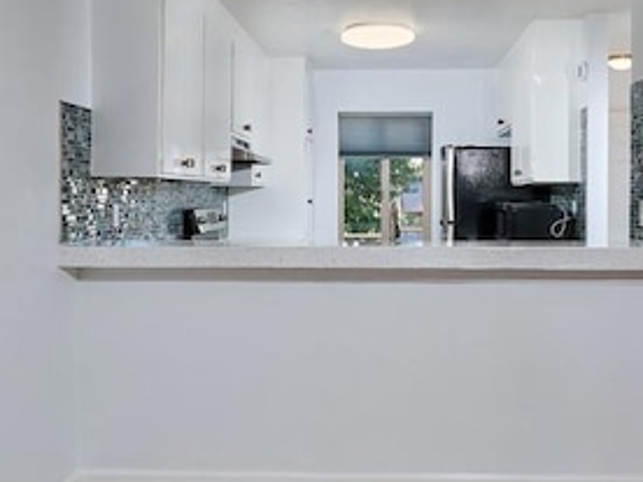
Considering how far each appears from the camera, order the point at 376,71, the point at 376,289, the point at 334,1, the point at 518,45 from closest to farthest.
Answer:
the point at 376,289, the point at 334,1, the point at 518,45, the point at 376,71

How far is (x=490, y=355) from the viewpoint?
3.07m

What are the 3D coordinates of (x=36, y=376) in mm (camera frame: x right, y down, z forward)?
(-1046, 494, 2881)

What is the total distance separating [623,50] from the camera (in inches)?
195

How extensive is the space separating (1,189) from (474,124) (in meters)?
4.54

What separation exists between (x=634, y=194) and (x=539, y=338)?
38.3 inches

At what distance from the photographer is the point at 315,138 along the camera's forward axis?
21.5 ft

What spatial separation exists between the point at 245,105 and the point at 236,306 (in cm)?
207

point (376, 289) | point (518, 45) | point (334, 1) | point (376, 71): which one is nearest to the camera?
point (376, 289)

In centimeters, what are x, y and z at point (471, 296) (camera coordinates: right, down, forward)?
(63, 23, 307)

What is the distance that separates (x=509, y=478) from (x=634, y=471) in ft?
1.69

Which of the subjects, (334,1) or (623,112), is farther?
(623,112)

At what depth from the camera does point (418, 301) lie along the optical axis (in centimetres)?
310

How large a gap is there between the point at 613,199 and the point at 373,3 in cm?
202

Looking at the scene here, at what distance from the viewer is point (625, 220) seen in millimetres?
4773

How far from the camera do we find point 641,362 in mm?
3006

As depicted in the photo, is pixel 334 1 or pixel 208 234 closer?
pixel 334 1

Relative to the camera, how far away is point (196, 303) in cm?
318

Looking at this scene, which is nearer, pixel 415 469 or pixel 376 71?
pixel 415 469

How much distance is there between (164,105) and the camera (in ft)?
10.8

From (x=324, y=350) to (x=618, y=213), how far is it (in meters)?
2.59

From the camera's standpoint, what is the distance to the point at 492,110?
20.0 ft

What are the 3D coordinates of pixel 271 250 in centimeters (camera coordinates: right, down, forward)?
(-19, 3, 297)
